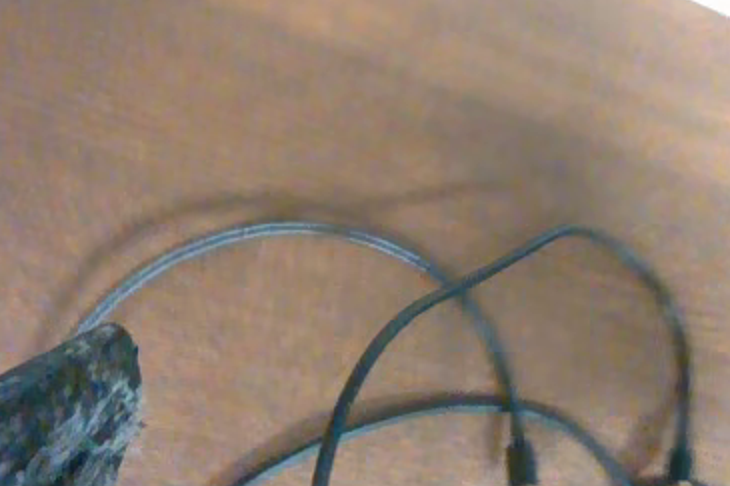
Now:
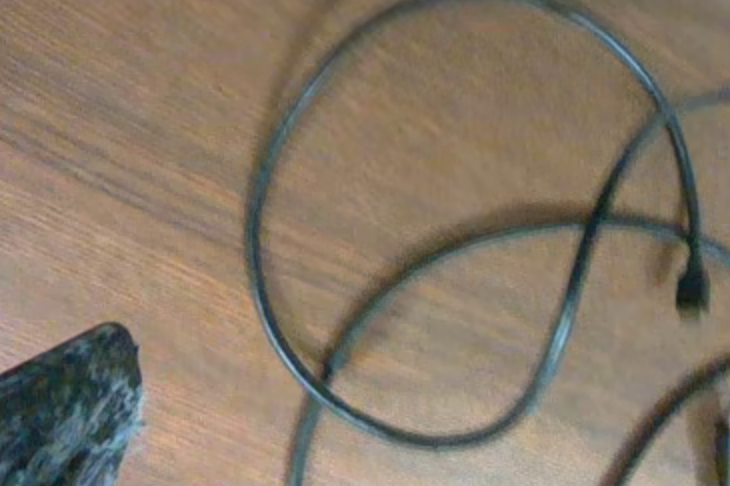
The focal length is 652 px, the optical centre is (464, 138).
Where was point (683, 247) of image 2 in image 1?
[504, 418]
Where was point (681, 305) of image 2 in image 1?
[512, 485]
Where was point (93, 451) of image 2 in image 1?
on the gripper
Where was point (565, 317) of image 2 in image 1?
out of view
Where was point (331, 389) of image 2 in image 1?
out of view
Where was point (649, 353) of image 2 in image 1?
out of view
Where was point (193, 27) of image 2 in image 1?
out of view
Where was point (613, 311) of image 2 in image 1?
out of view
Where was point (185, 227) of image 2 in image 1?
out of view
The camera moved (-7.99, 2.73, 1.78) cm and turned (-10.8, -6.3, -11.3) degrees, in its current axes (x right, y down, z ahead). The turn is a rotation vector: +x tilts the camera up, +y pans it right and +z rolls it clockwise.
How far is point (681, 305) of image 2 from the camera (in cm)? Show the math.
In image 1: (512, 485)
Lens distortion: small
Without the rotation = (512, 485) rotated by (10.8, 6.3, 11.3) degrees = (525, 352)
Parallax in x = 525 - 681 = -156 px
Pixels from centre = 525 - 464 = 61 px
Depth = (focal length * move right - pixels from centre * move ahead) / parallax = (652 * (-7.99) - 61 * 1.78) / (-156) = (-5209.48 - 108.58) / (-156) = -5318.06 / (-156) = 34.1 cm
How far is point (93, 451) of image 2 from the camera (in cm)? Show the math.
In image 1: it moves with the camera, so can't triangulate
Depth ≈ 8.2 cm
